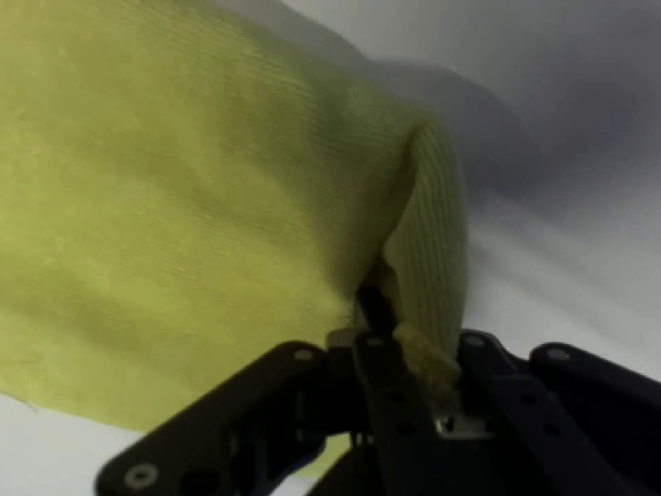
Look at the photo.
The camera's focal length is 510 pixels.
Which of these is closer to the viewer: the spot at pixel <525, 428> or the spot at pixel <594, 107>? Tell me briefly.
The spot at pixel <525, 428> is nearer.

Estimate the distance between the camera and the spot at pixel <24, 430>. (in millimetres) Tell me briefly.
232 mm, roughly.

Please compute the straight-line distance between the spot at pixel <525, 428> and the spot at pixel <283, 287>. (in millimetres) Tell me briefly.
Roughly 103 mm in a straight line.

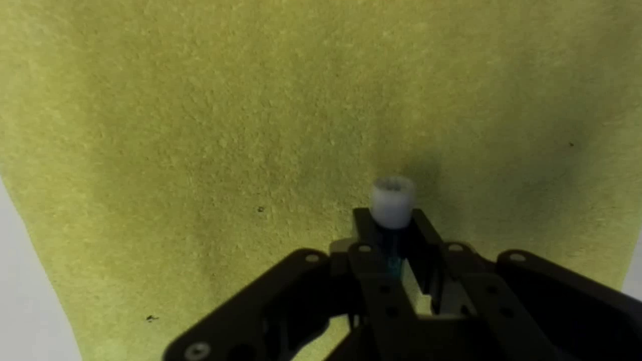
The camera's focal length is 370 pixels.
Which of these is closer to the viewer: the spot at pixel <495, 299> or the spot at pixel <188, 134>? Tell me briefly.
The spot at pixel <495, 299> is nearer.

Estimate the distance between the camera and the spot at pixel <513, 26>. (in millimetres) Tell me briefly.
178 mm, roughly.

Please compute the straight-line distance between the spot at pixel <621, 236> and the spot at pixel <521, 137>. (in millimetres) Tell me briefly.
Roughly 94 mm in a straight line.

